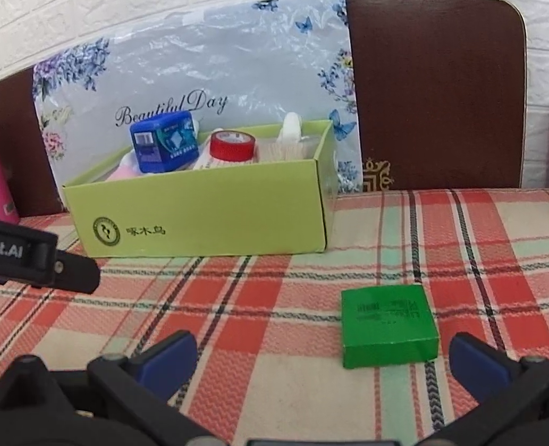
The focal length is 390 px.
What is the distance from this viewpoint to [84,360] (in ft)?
0.88

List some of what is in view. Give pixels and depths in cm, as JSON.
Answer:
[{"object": "small flat green box", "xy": [387, 325], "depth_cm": 23.7}]

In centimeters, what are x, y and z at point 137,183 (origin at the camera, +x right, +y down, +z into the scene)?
(-13.1, -3.8, 36.1)

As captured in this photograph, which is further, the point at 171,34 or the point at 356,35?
the point at 171,34

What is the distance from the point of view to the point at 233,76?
0.46 m

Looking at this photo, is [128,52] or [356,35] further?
[128,52]

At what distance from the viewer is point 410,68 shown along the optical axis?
414 millimetres

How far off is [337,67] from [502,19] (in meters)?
0.21

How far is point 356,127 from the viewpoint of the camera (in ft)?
1.50

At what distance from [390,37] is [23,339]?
0.49m

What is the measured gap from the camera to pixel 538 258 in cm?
28.8

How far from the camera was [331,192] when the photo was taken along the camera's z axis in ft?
1.32

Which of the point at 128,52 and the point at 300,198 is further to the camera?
the point at 128,52

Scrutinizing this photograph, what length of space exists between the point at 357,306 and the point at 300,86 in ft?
0.95

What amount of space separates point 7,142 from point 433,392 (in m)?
0.74

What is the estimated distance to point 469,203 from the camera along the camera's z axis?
15.36 inches

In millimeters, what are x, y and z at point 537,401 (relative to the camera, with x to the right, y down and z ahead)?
(54, 38, 63)

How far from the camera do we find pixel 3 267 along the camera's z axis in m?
0.12
